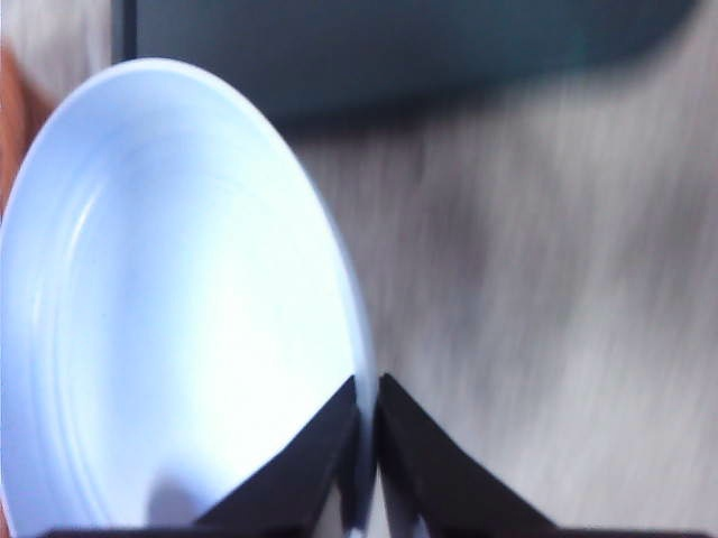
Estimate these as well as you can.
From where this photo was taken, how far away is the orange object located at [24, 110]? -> Roughly 253 mm
